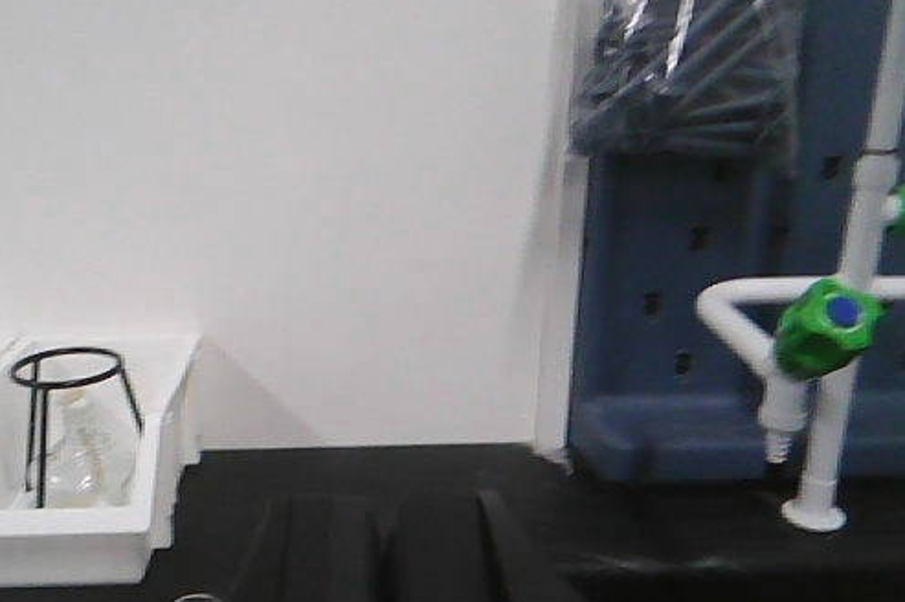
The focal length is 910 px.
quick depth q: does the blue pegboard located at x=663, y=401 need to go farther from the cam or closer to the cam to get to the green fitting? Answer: closer
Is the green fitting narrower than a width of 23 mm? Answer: nope
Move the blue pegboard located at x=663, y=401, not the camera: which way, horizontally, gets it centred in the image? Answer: left
